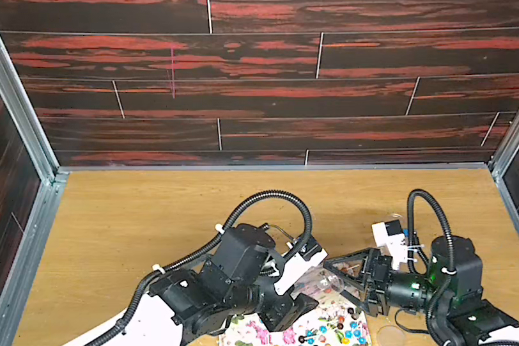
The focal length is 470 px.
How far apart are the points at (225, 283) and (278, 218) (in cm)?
55.1
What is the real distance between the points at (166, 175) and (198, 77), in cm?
29.1
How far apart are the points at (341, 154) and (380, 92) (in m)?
0.202
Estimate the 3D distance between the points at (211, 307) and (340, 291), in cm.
30.7
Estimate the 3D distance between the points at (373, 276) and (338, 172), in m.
0.560
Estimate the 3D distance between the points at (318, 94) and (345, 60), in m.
0.098
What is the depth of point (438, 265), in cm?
63.3
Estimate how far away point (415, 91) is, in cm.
106.5
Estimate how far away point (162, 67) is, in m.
1.004
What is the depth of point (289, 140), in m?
1.173
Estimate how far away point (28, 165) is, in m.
1.190
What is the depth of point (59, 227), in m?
1.119
